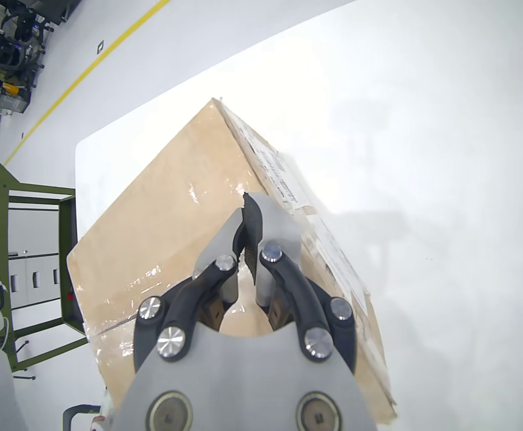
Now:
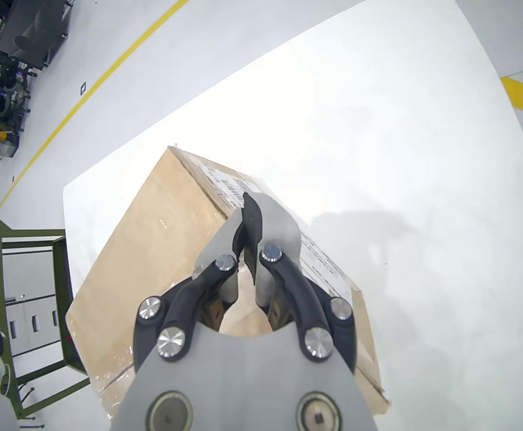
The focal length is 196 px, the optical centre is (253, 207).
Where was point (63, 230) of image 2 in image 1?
[72, 189]
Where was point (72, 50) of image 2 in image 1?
[92, 6]
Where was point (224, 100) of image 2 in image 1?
[266, 62]
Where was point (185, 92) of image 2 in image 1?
[207, 60]
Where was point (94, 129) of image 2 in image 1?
[109, 91]
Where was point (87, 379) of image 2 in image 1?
[85, 338]
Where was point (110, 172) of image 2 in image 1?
[128, 131]
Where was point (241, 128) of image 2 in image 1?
[282, 95]
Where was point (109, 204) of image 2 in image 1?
[124, 166]
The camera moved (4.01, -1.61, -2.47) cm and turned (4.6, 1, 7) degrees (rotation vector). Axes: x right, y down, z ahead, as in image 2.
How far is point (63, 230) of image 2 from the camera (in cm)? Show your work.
Match in image 1: (72, 189)
Lens distortion: too large to triangulate
Depth by eye ≈ 79.5 cm
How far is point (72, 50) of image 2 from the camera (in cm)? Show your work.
Match in image 1: (92, 6)
Lens distortion: too large to triangulate
Depth by eye ≈ 224.6 cm
